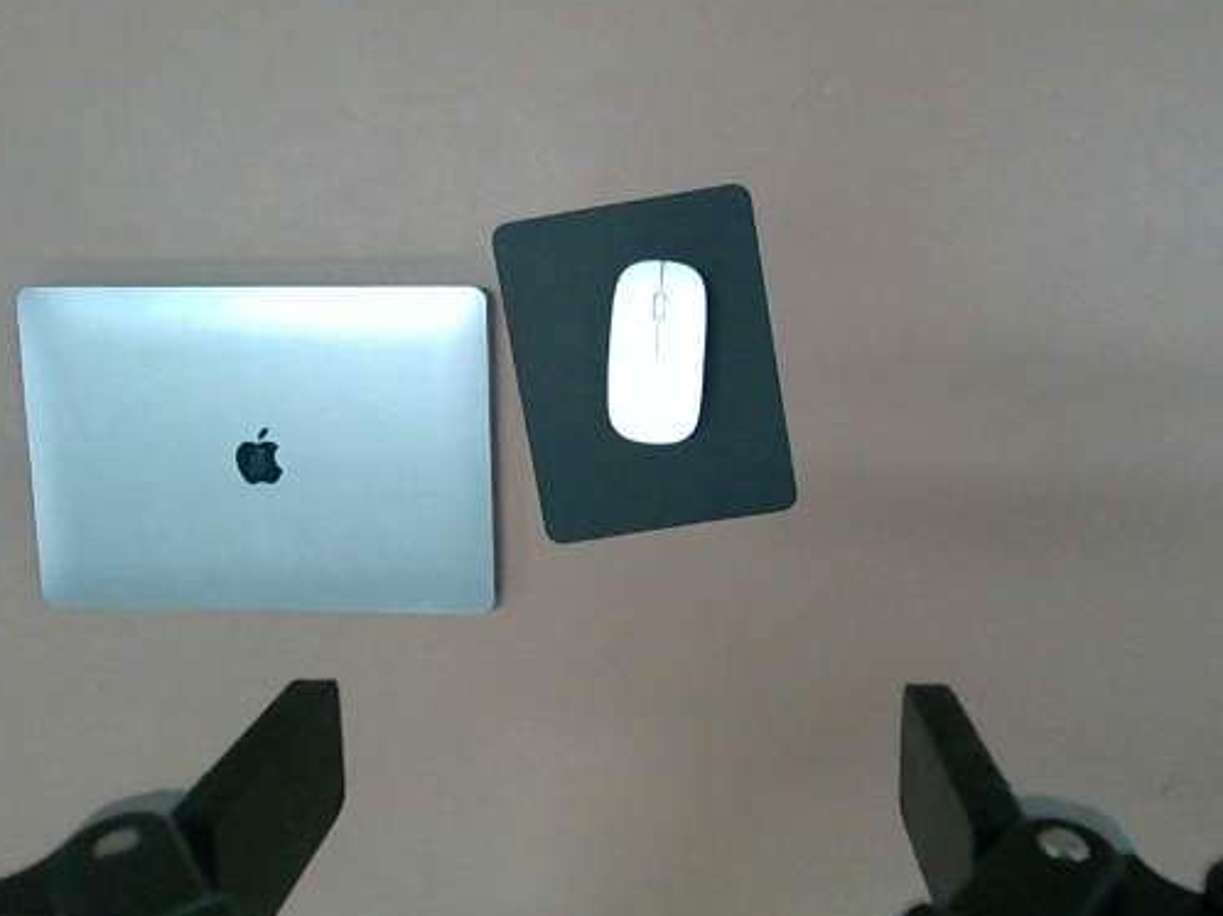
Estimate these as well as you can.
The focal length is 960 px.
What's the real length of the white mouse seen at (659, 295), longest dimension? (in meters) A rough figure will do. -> Taking its longest dimension, the white mouse seen at (659, 295) measures about 0.11 meters.
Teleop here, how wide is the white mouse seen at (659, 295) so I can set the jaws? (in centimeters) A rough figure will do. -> The white mouse seen at (659, 295) measures 6 centimeters across.
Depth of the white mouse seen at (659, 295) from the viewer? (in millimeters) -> From the viewpoint of this photo, the white mouse seen at (659, 295) is 582 millimeters away.
